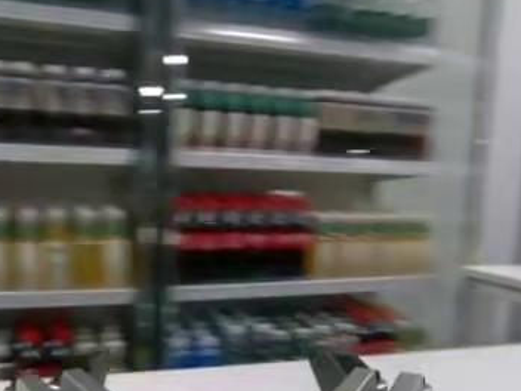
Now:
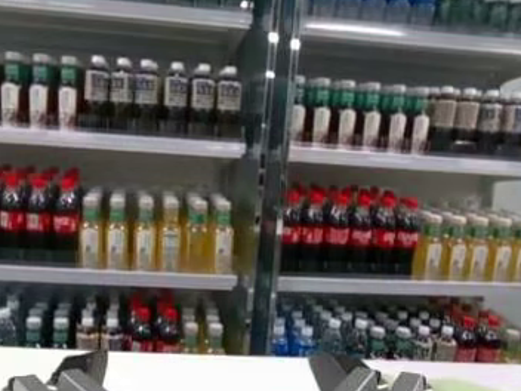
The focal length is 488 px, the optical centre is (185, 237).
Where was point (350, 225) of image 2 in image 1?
[245, 229]
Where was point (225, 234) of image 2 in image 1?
[119, 246]
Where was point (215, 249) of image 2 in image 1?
[108, 262]
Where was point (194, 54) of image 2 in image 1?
[71, 56]
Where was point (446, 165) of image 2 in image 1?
[331, 165]
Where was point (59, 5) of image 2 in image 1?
out of view
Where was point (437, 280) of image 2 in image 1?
[330, 278]
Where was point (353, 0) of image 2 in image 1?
[232, 5]
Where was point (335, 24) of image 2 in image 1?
[217, 28]
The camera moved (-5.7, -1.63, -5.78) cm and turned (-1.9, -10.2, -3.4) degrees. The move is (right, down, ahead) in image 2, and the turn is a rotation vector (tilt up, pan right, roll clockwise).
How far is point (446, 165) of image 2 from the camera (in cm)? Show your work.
In image 1: (331, 165)
Lens distortion: small
With the camera's turn undone = (331, 165) rotated by (1.9, 10.2, 3.4) degrees = (438, 155)
Shift in y = 155 - 165 = -10 px
Pixels from centre = 155 - 237 = -82 px
Depth = (focal length * move down - pixels from centre * move ahead) / shift = (488 * (-1.63) - (-82) * (-5.78)) / (-10) = (-795.44 - 473.96) / (-10) = -1269.4 / (-10) = 126.9 cm
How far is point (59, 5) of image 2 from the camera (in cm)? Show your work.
In image 1: out of view, so can't triangulate
Estimated depth ~ 115.1 cm
